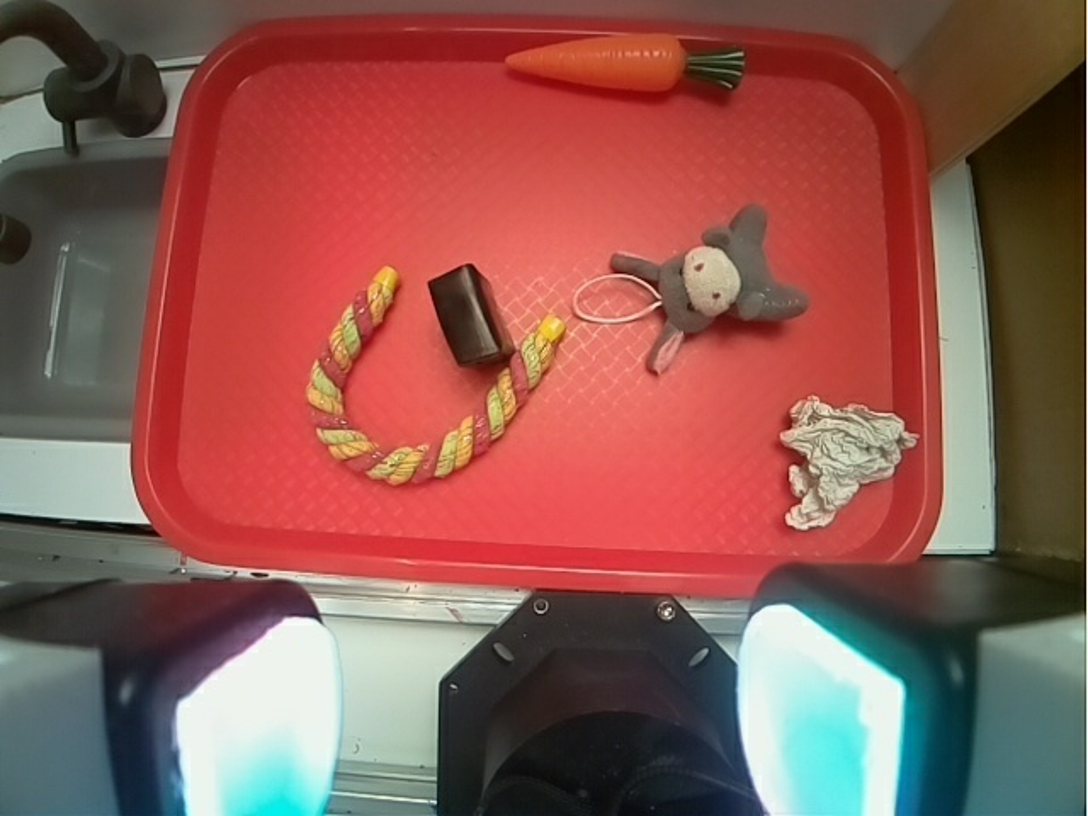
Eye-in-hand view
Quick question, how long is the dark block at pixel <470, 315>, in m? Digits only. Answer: 0.045
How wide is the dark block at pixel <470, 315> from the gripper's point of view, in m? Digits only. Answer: 0.026
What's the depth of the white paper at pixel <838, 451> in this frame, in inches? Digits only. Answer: 10.1
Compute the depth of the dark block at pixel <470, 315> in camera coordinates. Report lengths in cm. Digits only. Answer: 25.3
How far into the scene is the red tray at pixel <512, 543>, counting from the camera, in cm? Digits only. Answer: 27.6
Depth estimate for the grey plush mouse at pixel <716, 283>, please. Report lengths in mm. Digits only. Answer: 252
